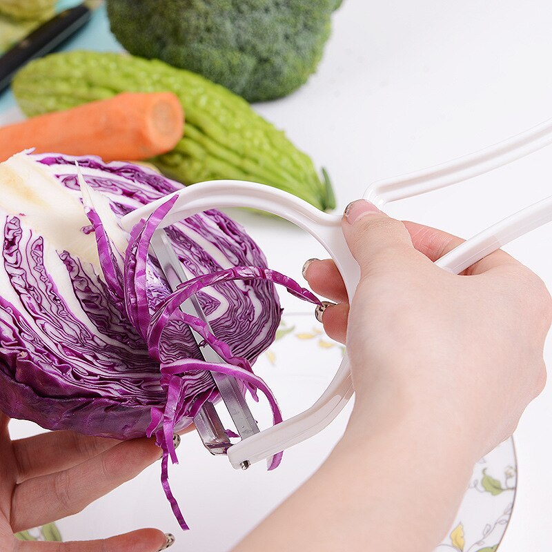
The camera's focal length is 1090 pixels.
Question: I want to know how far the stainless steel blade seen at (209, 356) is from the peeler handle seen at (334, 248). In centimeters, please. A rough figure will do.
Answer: 6 centimeters

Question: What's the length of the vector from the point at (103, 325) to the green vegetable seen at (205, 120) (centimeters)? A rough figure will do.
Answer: 24 centimeters

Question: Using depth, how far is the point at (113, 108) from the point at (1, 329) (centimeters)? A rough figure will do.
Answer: 26 centimeters

